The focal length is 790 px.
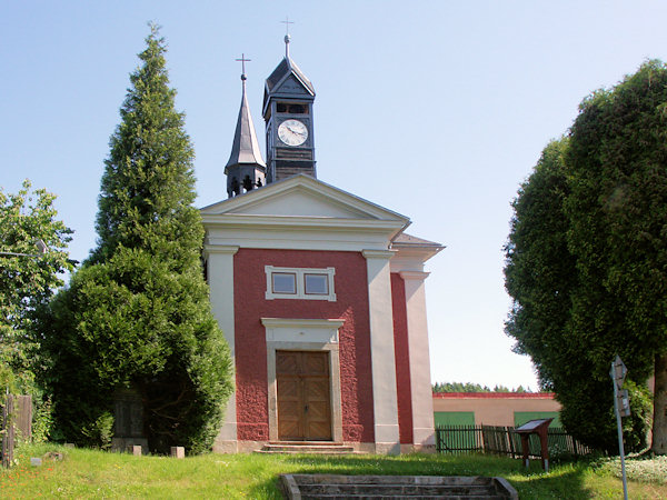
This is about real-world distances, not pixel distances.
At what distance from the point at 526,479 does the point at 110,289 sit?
10.5 m

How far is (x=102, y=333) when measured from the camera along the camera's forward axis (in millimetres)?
18516

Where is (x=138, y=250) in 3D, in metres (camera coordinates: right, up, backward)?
(-4.95, -0.01, -20.05)

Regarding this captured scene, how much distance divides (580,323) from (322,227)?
27.9 ft

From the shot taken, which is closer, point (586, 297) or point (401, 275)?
point (586, 297)

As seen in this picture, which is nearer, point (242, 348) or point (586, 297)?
point (586, 297)

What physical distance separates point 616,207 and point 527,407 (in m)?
20.1

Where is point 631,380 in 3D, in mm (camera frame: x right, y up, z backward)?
(7206, -3153, -19062)

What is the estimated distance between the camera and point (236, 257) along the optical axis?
23.5m

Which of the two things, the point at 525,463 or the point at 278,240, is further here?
the point at 278,240

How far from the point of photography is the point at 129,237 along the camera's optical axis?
2044cm

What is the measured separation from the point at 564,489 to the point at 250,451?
347 inches

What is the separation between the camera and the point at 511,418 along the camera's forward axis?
118 feet

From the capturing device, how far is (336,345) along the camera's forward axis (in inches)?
915

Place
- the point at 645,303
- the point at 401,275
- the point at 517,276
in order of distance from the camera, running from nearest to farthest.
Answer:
the point at 645,303
the point at 517,276
the point at 401,275

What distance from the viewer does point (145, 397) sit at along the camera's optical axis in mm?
19875

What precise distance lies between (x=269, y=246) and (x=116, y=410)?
6.71 metres

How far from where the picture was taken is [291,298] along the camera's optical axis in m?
23.4

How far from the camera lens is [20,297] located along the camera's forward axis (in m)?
20.8

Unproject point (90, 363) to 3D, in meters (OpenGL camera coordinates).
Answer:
(-5.69, -2.67, -18.50)

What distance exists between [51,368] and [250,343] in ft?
19.3

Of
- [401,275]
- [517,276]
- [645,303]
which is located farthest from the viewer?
[401,275]

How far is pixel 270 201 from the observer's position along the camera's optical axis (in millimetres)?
24062
